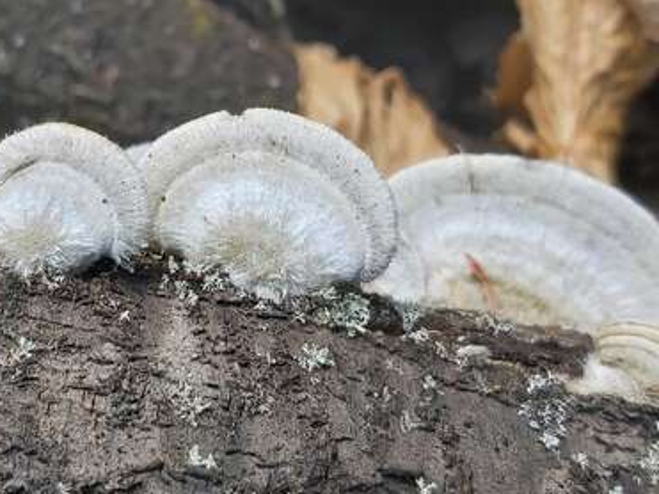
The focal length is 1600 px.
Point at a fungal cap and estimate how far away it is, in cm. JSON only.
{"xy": [270, 201], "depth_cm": 22.6}
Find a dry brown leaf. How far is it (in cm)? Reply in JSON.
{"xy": [368, 107], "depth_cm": 35.4}
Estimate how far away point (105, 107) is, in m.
0.350
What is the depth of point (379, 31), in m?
0.408
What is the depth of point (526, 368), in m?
0.237
